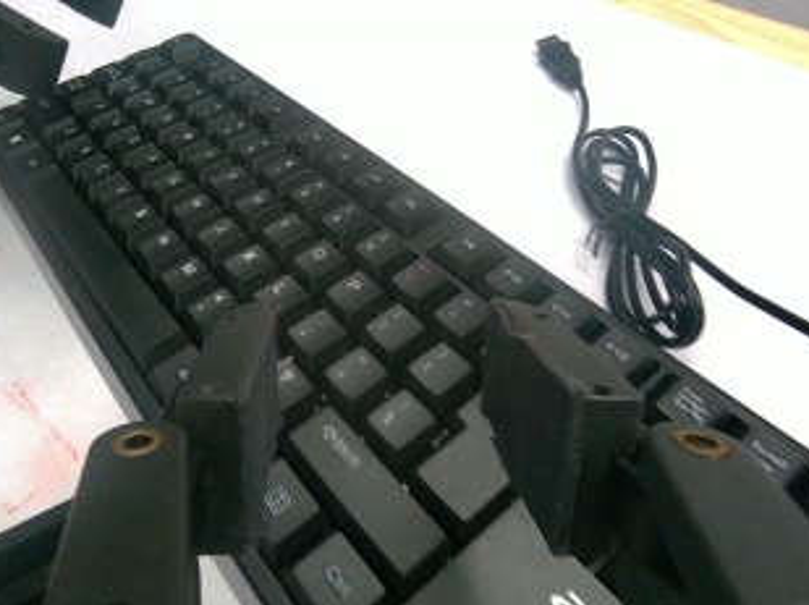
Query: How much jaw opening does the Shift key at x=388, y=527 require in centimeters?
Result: 1.7
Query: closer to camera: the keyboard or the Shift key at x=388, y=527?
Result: Shift key
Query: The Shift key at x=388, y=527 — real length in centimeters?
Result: 4.7
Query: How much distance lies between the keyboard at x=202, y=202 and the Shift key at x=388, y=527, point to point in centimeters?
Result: 13.7
